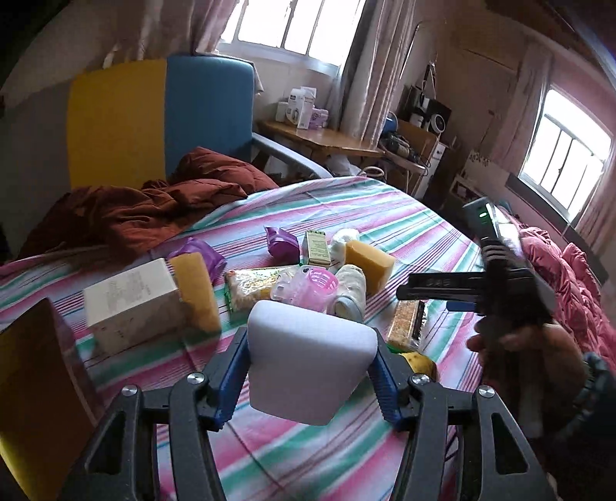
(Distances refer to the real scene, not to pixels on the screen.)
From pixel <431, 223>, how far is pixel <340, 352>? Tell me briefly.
Roughly 63 centimetres in a straight line.

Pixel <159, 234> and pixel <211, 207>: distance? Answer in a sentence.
I get 11 centimetres.

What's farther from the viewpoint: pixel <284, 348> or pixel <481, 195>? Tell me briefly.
Looks like pixel <481, 195>.

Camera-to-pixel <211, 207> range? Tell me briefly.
36 centimetres.

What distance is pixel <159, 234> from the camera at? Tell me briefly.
28 centimetres.

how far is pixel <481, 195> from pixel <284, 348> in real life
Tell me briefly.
~291 centimetres

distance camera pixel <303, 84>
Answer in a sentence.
The depth is 113 centimetres.

